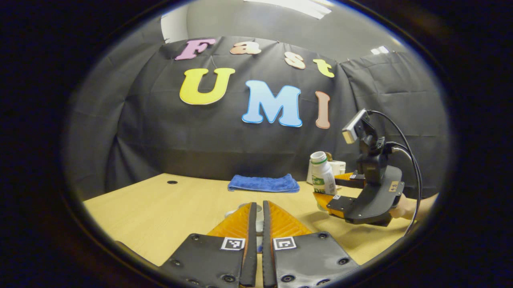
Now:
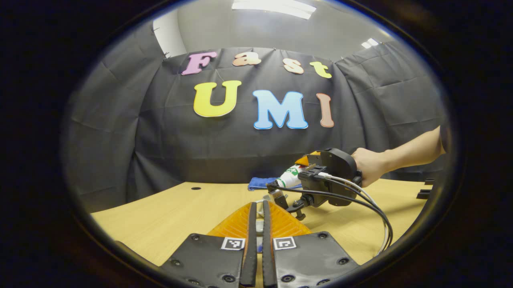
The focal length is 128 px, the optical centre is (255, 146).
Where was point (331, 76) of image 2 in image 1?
[333, 75]
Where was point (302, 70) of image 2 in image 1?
[303, 66]
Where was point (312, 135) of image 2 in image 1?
[304, 135]
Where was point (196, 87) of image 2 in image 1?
[186, 72]
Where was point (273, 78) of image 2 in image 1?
[271, 70]
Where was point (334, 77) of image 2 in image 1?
[336, 77]
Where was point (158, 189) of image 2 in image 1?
[136, 179]
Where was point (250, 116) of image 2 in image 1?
[240, 107]
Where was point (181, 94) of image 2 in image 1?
[170, 79]
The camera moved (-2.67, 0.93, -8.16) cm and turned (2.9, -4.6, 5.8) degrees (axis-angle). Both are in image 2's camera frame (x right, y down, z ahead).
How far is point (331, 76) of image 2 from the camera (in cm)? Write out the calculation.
Match in image 1: (333, 75)
Lens distortion: too large to triangulate
Depth by eye ≈ 90.4 cm
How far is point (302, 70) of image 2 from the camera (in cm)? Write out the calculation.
Match in image 1: (303, 66)
Lens distortion: too large to triangulate
Depth by eye ≈ 89.4 cm
